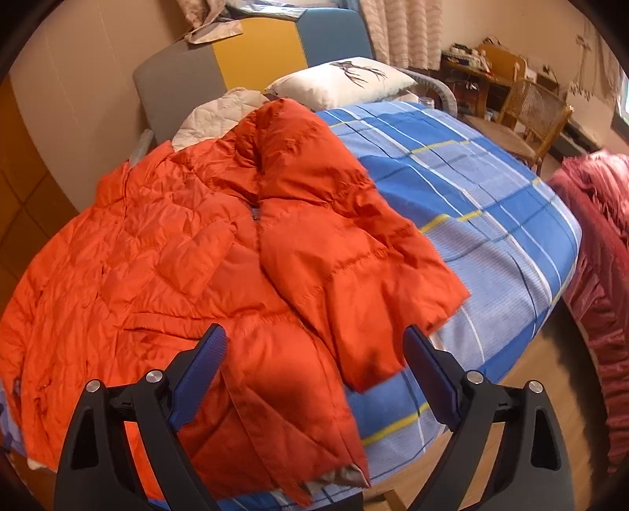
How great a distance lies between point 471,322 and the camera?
0.606ft

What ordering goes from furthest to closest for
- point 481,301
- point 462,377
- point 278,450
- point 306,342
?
point 481,301, point 306,342, point 278,450, point 462,377

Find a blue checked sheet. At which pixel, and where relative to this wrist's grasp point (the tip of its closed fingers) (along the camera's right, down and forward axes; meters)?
[472,189], offset (0.226, -0.145, 0.154)

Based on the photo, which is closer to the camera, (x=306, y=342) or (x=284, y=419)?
(x=284, y=419)

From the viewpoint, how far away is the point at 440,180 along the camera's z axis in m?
0.298

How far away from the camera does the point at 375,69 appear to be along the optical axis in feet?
2.353

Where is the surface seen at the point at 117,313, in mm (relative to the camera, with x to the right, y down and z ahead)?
(-204, 50, 189)

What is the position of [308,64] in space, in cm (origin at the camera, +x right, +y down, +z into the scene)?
(-2.4, -95.0, 86.1)

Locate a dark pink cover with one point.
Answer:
[598,256]

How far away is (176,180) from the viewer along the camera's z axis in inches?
13.34

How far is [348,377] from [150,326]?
174 millimetres

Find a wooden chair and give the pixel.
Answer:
(527,114)

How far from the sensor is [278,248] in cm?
18.3

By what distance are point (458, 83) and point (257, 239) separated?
1.894m

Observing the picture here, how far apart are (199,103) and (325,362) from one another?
1.131 metres

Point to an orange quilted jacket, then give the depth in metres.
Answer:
(177, 256), 0.225 metres

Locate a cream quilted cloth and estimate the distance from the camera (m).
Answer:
(220, 114), 0.738 m

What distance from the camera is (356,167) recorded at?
20.8 centimetres

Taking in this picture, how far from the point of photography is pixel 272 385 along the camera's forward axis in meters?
0.139

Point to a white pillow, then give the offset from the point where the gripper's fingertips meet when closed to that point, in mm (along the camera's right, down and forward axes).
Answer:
(342, 79), offset (101, -692, 542)

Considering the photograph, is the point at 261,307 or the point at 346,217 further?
the point at 346,217

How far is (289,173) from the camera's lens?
21.2 centimetres

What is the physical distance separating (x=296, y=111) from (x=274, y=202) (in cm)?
11.0
